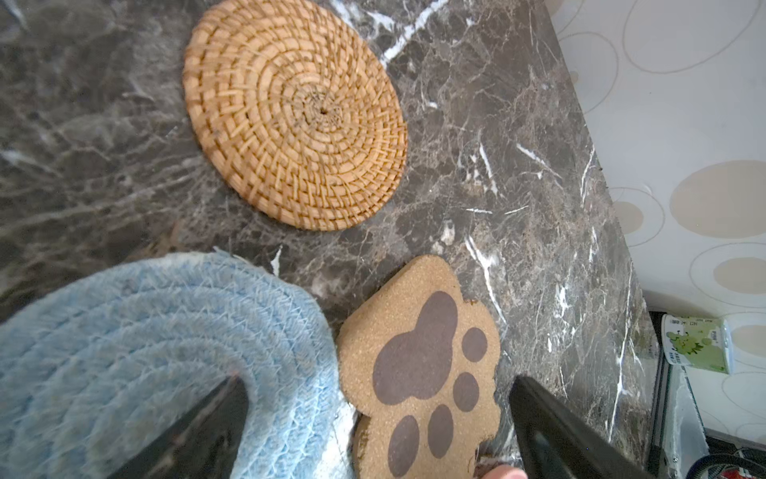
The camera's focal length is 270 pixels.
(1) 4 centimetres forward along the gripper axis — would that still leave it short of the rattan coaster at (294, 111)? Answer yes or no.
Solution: Yes
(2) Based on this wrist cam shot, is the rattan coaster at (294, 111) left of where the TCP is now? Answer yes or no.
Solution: Yes
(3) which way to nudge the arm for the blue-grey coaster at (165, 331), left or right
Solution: left
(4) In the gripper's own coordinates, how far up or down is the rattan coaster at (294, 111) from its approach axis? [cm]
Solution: up 8.1
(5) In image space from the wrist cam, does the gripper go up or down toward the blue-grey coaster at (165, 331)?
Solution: up
